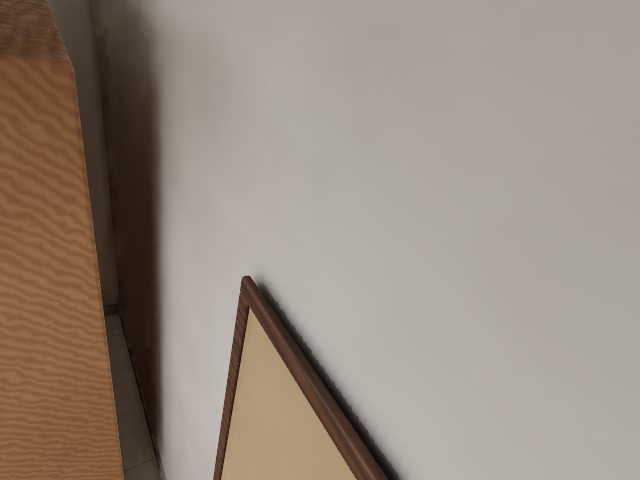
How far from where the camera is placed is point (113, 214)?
2.384 meters

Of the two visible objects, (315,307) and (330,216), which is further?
(315,307)

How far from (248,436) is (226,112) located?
604 millimetres

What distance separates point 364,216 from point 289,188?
0.500 feet

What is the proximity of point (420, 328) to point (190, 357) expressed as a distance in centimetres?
96.1

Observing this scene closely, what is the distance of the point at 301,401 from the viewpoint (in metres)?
0.485

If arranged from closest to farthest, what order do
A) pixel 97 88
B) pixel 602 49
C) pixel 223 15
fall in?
pixel 602 49, pixel 223 15, pixel 97 88

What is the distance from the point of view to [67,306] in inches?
40.09

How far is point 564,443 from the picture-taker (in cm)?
23.9

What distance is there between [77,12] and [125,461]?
8.136ft

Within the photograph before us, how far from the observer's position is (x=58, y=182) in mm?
835

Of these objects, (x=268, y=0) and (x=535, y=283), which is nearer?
(x=535, y=283)

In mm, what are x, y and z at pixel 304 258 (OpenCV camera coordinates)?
(-21, 25, 479)

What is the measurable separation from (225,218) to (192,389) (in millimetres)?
718

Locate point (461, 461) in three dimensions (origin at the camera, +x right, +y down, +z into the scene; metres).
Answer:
(0.124, 0.194, 0.311)

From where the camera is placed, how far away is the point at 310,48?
40.7 cm

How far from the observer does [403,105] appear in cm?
31.1

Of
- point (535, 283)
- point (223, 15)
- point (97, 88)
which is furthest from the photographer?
point (97, 88)

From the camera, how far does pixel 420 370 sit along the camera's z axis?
0.336 metres

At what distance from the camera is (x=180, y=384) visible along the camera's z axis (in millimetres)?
1289

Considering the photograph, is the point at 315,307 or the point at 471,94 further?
the point at 315,307

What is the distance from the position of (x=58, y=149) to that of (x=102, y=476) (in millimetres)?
1476

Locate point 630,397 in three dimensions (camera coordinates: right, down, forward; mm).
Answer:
(180, 91, 206)
